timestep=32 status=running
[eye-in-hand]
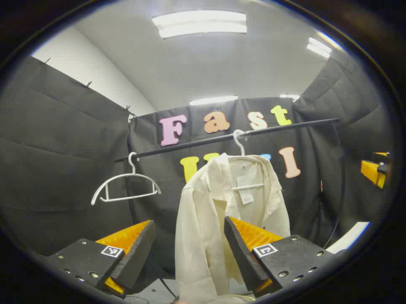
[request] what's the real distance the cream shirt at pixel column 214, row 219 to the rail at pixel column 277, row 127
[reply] 36.8 centimetres
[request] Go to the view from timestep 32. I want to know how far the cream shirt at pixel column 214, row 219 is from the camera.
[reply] 25.3 centimetres
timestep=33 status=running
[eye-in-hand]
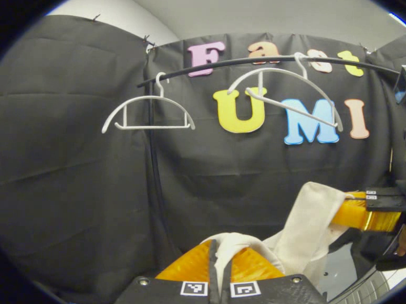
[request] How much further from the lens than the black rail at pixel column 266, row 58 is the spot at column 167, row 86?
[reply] 73.9 centimetres
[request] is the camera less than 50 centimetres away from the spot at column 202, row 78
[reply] No
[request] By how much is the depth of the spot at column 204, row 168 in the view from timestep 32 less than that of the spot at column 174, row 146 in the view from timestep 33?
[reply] 78.5 centimetres
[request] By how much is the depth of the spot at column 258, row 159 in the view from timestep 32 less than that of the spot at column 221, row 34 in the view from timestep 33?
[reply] 53.6 centimetres
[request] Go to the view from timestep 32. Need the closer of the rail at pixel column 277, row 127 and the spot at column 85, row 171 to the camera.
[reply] The rail at pixel column 277, row 127
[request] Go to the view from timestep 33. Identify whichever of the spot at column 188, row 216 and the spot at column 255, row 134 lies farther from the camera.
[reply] The spot at column 188, row 216
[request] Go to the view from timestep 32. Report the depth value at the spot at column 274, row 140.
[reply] 104.7 centimetres
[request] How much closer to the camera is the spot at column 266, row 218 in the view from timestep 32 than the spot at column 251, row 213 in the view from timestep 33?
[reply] 58.8 centimetres
